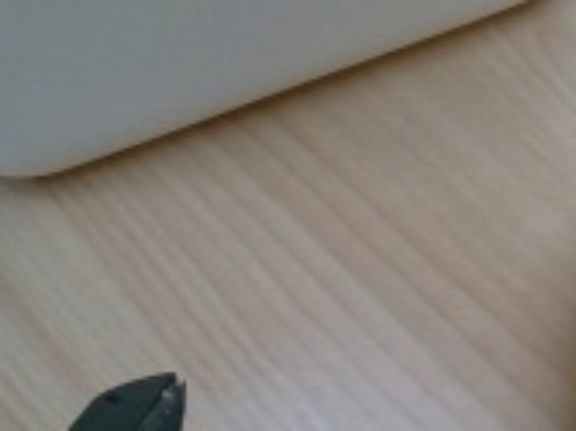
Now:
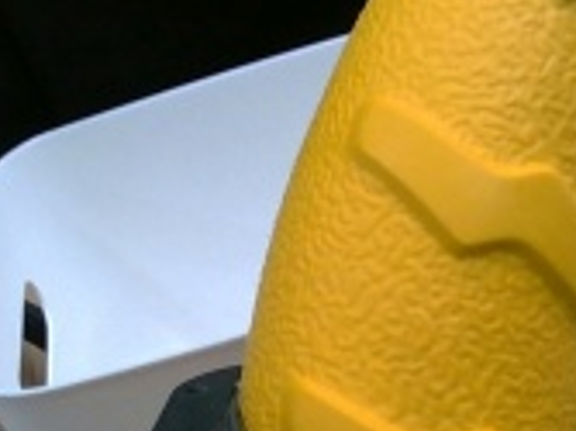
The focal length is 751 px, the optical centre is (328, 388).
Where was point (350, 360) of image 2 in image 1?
out of view
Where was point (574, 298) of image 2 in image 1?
moved
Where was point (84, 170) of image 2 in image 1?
out of view
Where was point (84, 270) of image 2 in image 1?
out of view
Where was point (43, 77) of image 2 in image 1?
out of view
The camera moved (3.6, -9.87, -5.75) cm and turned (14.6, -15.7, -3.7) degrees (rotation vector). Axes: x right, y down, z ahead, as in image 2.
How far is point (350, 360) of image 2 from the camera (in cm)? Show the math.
Match in image 1: out of view, so can't triangulate
Depth by eye ~ 7.6 cm
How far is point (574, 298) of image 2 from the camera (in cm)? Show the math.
Match in image 1: it moved, so can't triangulate
Depth by eye ~ 7.6 cm
